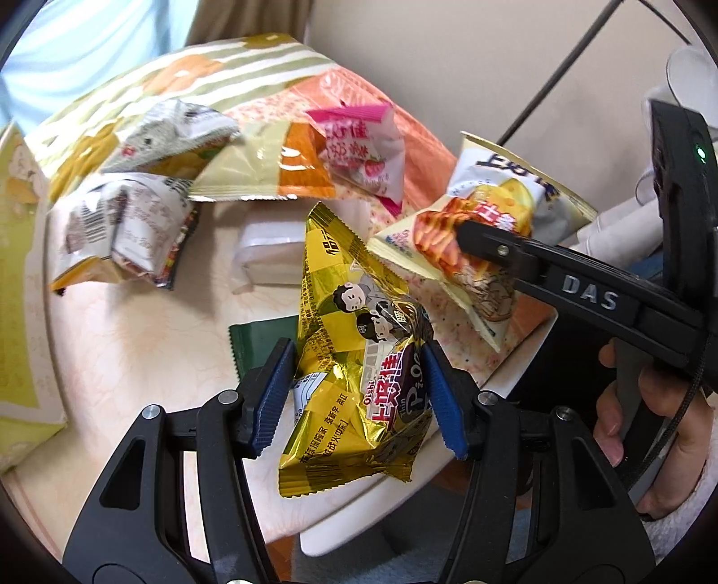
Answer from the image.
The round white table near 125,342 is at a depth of 0.147 metres.
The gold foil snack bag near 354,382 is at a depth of 0.094 metres.
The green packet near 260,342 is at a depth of 0.170 metres.
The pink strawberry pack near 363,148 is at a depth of 0.217 metres.
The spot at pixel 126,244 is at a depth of 0.111 metres.
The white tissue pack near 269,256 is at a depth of 0.171 metres.
